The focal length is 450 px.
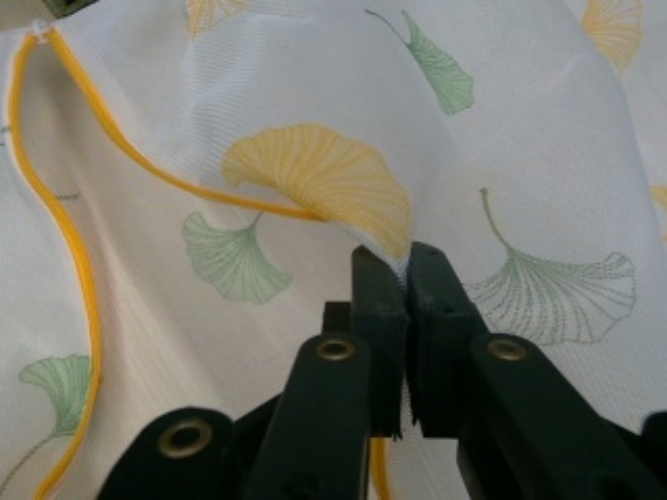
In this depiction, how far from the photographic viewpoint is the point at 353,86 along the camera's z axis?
0.172 m

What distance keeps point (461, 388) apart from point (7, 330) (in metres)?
0.187

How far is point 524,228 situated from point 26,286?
8.38 inches

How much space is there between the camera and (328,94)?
169mm

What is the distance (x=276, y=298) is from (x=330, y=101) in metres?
0.083

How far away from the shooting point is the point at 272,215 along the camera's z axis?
0.661ft

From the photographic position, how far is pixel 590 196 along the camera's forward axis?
7.69 inches

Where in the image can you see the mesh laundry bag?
(495,157)

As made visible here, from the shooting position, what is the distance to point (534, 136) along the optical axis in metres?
0.213

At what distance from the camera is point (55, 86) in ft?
0.741

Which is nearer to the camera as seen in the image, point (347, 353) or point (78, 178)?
point (347, 353)

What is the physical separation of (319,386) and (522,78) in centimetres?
21.7

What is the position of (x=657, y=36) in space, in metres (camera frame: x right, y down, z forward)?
(0.192, -0.127, 0.258)

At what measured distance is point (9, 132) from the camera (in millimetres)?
210

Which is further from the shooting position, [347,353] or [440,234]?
[440,234]

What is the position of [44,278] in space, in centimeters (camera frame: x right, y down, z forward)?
(-12.0, 1.2, 19.3)

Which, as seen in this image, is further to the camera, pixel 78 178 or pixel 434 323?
pixel 78 178

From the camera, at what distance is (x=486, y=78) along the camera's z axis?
0.748ft
